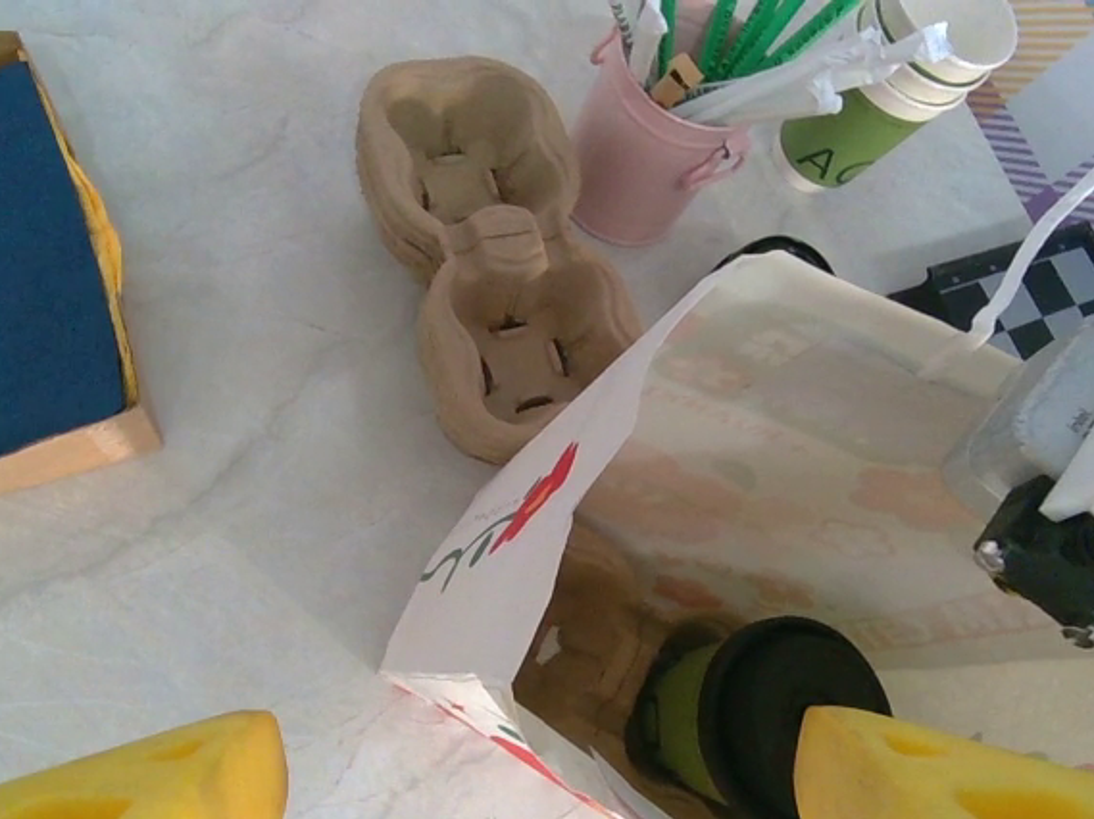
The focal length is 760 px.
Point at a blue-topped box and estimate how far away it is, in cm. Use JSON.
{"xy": [6, 289], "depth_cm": 34.8}
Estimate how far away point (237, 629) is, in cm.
36.6
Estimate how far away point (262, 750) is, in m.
0.09
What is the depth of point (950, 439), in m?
0.21
